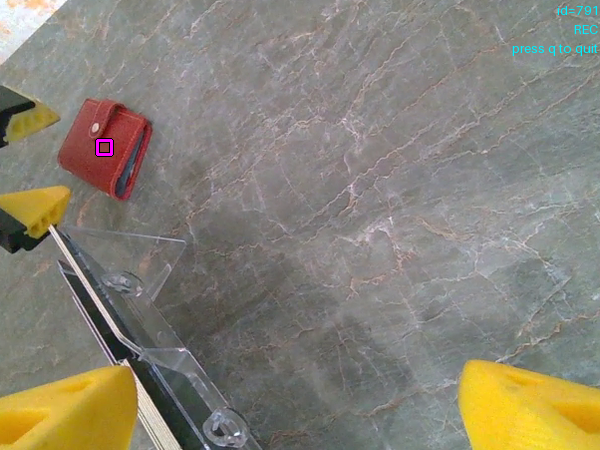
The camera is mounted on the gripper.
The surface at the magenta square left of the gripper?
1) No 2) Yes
2) Yes
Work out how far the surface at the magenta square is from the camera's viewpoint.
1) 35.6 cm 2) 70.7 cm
1) 35.6 cm
